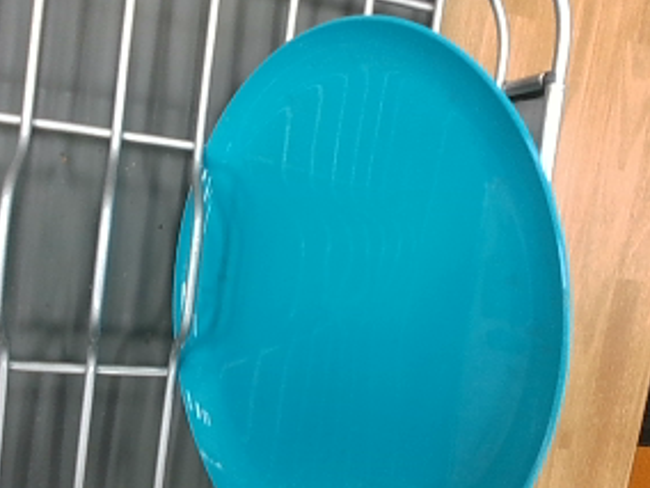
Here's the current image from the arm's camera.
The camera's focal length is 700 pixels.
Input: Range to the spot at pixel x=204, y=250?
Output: 27.9 centimetres
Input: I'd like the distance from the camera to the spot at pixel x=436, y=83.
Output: 19.4 centimetres
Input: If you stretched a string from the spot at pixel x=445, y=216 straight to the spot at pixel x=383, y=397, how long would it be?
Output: 5.8 centimetres
